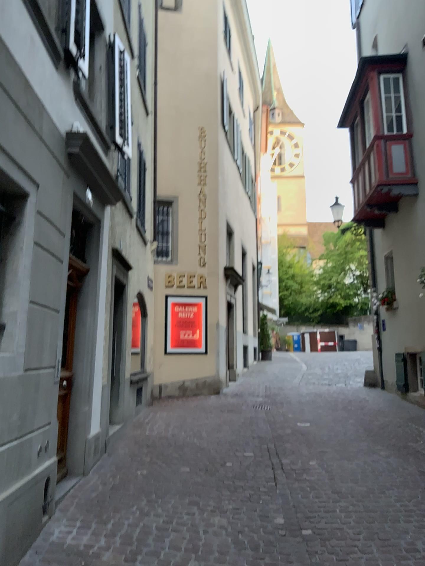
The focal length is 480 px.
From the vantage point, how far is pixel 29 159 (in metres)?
2.96

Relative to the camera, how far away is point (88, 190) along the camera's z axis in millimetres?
4395

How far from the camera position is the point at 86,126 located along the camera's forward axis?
430 cm

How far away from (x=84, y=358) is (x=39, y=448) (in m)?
1.42

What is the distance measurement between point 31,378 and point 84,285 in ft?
5.71

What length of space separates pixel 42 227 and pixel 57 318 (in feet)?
2.59

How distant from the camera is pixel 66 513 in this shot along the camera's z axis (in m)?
3.65

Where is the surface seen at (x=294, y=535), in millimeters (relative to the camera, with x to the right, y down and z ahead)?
(596, 1867, 3502)

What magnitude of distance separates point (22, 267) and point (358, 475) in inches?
149

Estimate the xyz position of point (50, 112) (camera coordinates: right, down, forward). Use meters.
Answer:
(-1.16, -1.21, 3.41)

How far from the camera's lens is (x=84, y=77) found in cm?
415

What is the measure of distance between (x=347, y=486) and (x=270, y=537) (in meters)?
1.34

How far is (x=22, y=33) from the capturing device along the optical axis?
112 inches

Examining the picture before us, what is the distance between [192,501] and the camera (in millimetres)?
4008

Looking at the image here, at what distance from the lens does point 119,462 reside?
16.0 feet

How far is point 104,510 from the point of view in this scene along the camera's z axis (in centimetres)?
373

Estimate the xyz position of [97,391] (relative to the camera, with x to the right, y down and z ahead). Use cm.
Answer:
(-120, 114, 493)
